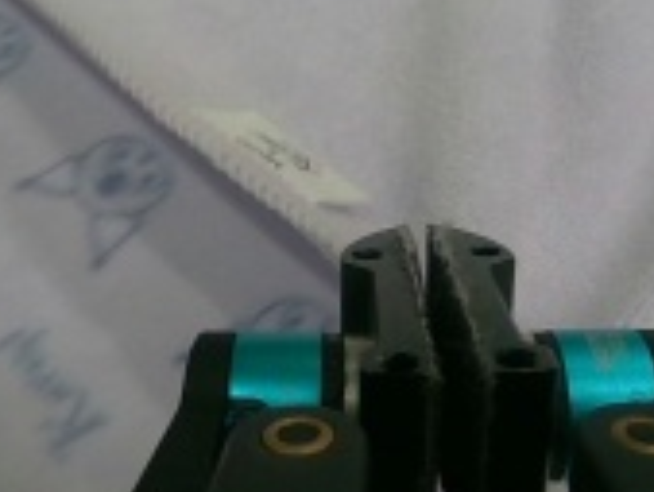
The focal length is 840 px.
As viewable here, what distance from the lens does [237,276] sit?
15.1 cm

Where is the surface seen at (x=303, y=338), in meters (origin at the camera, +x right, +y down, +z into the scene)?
(-0.002, 0.010, 0.087)

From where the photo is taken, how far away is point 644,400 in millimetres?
78

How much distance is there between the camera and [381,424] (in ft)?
0.256

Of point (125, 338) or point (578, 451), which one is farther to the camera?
point (125, 338)

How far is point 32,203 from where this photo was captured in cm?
16.5

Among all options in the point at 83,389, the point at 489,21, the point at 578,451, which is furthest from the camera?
the point at 489,21

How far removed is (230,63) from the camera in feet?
0.600

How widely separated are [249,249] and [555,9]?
8.8cm

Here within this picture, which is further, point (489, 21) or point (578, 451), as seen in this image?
point (489, 21)

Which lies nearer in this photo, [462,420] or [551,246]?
[462,420]

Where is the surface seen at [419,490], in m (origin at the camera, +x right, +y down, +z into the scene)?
(0.009, 0.023, 0.078)

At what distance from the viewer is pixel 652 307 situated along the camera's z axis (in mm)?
143

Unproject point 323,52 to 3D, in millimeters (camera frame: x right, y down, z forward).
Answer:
(-1, -42, 183)

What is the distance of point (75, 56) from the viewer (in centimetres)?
18.7

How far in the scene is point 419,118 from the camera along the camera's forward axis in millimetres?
171

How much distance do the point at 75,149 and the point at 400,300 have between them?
10.4cm

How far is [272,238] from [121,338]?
1.27 inches

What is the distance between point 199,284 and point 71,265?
0.025 m

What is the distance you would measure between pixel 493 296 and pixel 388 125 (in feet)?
0.283

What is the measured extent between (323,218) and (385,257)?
0.156 feet

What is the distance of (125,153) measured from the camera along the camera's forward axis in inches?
6.71

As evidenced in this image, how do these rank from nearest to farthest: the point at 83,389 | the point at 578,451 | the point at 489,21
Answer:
the point at 578,451 → the point at 83,389 → the point at 489,21
